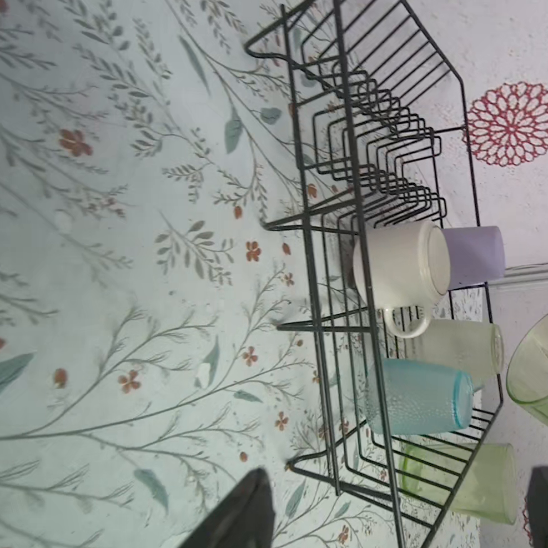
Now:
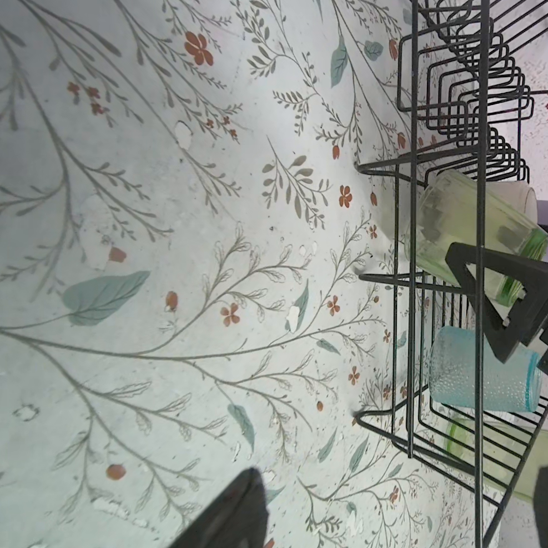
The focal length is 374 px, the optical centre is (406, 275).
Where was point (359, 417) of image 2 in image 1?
[292, 463]
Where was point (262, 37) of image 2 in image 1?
[145, 122]
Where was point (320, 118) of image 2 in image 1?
[216, 184]
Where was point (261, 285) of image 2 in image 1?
[163, 348]
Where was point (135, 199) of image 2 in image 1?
[12, 288]
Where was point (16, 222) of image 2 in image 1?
out of view
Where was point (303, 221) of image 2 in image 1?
[207, 281]
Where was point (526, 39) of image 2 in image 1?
[426, 85]
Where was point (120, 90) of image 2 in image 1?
out of view
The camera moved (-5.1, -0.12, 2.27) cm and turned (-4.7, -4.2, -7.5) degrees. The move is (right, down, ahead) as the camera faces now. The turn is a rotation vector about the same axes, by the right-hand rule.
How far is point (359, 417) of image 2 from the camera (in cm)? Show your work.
Match in image 1: (292, 463)
Lens distortion: small, but non-square pixels can throw off triangulation
Estimated depth ≈ 31.3 cm
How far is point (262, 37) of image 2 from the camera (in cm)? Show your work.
Match in image 1: (145, 122)
Lens distortion: small, but non-square pixels can throw off triangulation
Estimated depth ≈ 21.8 cm
